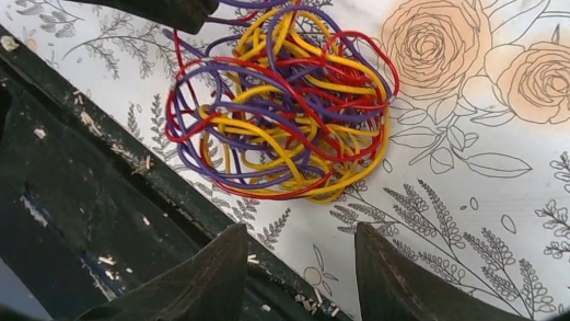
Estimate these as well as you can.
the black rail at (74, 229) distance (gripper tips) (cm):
18.5
